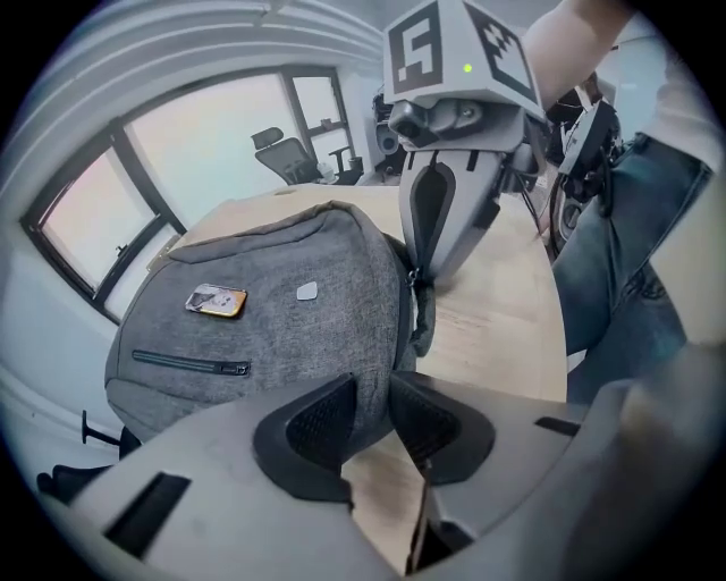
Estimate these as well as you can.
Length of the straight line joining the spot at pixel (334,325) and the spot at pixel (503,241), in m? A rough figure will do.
0.26m
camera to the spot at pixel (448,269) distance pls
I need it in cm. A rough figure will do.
13cm
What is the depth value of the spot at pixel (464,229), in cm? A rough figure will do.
10cm
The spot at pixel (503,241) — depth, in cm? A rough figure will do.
21cm
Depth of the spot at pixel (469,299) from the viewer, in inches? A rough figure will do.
7in
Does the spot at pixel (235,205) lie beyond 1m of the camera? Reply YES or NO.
NO
